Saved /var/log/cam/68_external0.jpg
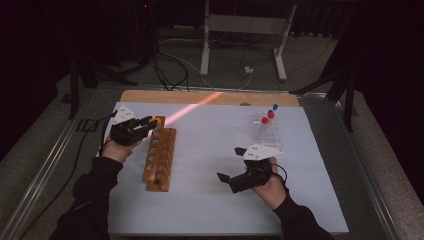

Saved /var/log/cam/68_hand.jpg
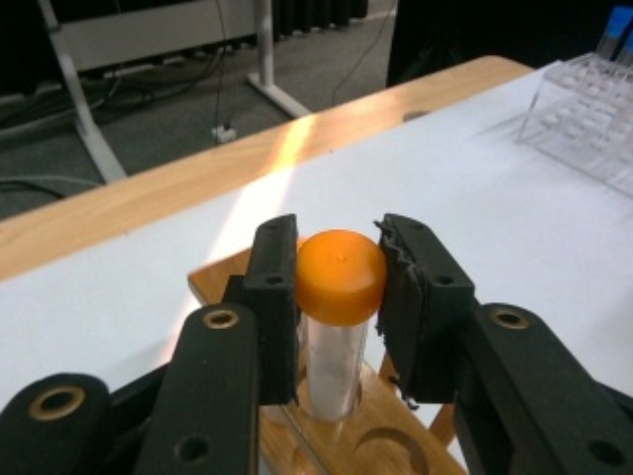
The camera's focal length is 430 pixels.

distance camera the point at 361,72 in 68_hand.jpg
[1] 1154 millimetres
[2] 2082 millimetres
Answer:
2
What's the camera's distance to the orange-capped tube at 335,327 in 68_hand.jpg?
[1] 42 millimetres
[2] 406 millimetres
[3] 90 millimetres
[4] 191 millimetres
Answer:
3
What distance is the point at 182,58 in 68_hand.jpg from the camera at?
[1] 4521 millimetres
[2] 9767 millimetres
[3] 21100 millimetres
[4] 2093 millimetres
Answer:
4
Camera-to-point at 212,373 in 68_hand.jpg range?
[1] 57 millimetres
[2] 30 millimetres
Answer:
1
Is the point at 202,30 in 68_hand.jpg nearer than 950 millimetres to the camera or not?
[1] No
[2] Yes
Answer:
1
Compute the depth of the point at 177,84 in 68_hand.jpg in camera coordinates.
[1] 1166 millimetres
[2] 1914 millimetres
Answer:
2
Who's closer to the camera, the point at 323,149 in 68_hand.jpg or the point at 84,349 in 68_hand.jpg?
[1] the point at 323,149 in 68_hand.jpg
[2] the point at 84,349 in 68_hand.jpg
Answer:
2
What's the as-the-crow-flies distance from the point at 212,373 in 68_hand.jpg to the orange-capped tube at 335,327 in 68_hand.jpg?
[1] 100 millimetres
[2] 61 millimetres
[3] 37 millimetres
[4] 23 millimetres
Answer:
3
